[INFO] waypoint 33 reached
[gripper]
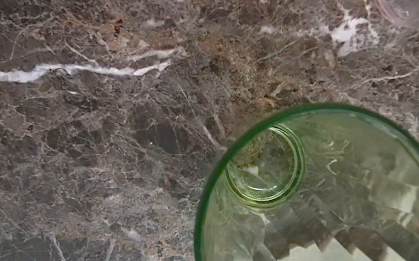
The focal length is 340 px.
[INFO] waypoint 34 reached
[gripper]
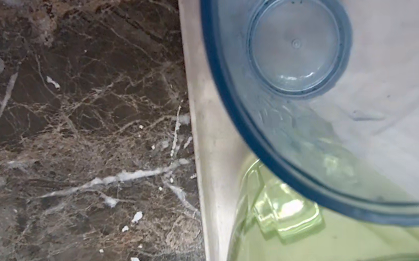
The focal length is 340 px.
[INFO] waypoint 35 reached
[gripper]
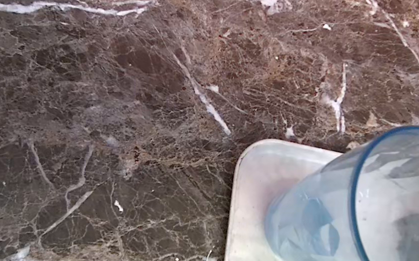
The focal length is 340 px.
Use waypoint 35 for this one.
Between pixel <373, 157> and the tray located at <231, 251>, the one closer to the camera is pixel <373, 157>.
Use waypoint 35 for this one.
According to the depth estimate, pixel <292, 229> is 21.1 centimeters from the camera.
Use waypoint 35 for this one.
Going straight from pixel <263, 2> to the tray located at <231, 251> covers 22.8 centimeters.
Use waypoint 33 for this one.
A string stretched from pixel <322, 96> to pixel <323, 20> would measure 4.9 centimeters.
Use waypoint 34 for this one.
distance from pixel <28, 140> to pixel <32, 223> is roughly 5.3 centimeters
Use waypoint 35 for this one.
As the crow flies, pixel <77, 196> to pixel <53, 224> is 2.4 centimeters.
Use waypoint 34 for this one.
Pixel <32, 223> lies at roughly 23.0 centimeters from the camera.
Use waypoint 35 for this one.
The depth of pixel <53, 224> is 25.0 centimeters.
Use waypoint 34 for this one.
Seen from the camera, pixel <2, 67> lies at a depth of 21.5 centimeters.
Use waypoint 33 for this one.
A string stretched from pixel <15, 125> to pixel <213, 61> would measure 14.6 centimeters.
